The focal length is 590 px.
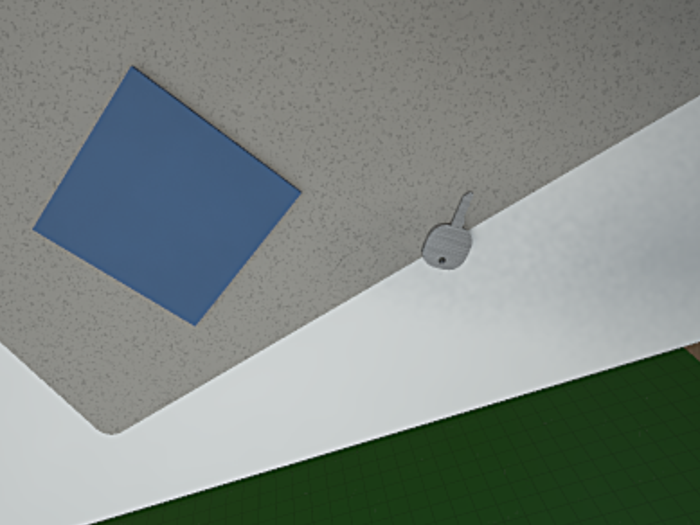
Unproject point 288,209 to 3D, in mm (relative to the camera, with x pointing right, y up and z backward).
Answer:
(-32, 27, -301)

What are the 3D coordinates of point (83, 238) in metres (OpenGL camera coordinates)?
(-0.135, 0.012, -0.288)

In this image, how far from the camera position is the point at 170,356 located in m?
0.33

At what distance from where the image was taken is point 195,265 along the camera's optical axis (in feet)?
0.99

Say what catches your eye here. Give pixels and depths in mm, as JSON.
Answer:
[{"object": "tile", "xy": [164, 200], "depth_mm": 286}, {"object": "key", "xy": [448, 240], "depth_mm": 317}]

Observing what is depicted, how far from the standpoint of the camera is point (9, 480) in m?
0.35

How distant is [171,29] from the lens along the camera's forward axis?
26.0 centimetres

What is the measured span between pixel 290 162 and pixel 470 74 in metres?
0.09

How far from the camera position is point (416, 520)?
690mm

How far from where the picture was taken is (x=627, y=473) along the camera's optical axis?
67.4 cm

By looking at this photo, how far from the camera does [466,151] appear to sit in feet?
0.99

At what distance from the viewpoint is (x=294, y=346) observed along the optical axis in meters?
0.34
